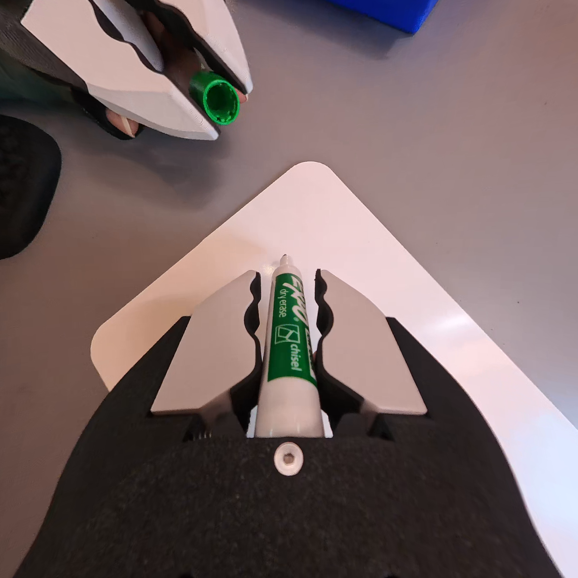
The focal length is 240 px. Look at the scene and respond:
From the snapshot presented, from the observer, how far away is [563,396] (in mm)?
146

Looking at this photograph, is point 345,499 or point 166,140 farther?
point 166,140

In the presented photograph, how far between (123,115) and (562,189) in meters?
0.264

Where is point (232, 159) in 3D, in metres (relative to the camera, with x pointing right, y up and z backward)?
(-0.046, 0.104, -0.195)

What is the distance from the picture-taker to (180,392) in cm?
6.6

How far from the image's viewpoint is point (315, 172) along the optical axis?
18.4 cm

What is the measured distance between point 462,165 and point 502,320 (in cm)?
10.9

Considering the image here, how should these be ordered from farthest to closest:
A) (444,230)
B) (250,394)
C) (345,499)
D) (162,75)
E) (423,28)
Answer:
(423,28) > (444,230) > (162,75) > (250,394) > (345,499)

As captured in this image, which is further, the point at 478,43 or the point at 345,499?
the point at 478,43

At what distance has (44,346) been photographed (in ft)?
0.635

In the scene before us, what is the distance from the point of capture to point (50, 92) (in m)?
0.208

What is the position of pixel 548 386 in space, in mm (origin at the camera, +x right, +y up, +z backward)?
(157, -59, -147)

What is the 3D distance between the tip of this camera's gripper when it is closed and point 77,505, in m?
0.117

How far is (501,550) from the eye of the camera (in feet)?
0.127

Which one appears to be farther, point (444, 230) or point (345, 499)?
point (444, 230)

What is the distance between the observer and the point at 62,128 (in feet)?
0.722

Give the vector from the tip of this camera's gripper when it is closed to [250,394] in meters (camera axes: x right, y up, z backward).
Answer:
(-0.011, -0.040, 0.072)

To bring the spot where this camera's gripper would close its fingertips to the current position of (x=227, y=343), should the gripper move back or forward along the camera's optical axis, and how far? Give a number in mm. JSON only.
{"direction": "back", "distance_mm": 62}

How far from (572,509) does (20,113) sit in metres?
0.513

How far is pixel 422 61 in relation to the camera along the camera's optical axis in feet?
0.607

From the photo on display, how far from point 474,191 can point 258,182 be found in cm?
15.5

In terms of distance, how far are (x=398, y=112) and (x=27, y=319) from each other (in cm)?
33.7

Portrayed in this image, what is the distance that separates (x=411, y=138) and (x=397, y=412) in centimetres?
19.4

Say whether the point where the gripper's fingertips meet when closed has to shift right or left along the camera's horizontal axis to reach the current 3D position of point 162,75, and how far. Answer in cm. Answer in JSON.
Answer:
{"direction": "left", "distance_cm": 5.1}

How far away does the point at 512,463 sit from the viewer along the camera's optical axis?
144 mm

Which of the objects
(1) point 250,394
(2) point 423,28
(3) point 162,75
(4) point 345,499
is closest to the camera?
(4) point 345,499

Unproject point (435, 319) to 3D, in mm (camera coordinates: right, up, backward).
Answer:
(97, -20, -160)
